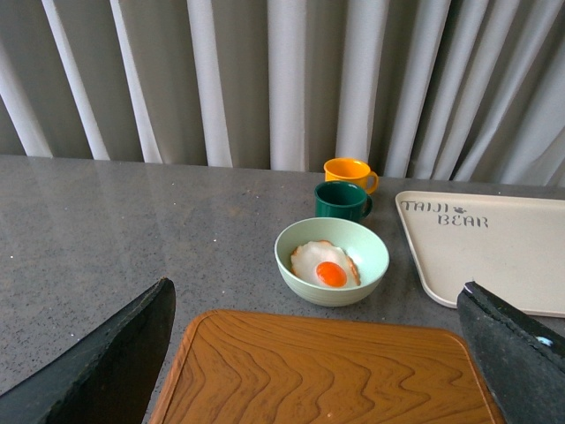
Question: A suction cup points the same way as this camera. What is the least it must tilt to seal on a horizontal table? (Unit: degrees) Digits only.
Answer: 58

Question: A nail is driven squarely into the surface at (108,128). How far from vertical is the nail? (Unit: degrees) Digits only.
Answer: 85

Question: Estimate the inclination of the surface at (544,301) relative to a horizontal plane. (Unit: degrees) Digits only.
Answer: 1

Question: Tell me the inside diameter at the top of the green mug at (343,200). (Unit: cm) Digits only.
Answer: 6.5

